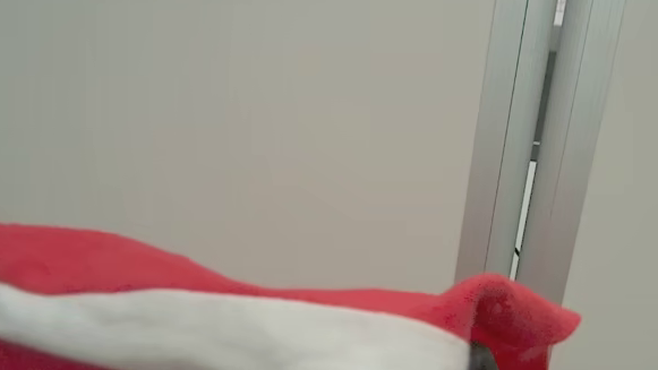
Operator: Please compute the straight-line distance between the surface at (x=19, y=123) and the surface at (x=614, y=137).
Robot: 0.460 m
Operator: what is distance of the surface at (x=219, y=17) to the camera
Robot: 0.437 m
Operator: what depth is the surface at (x=258, y=235) at
Robot: 0.433 m
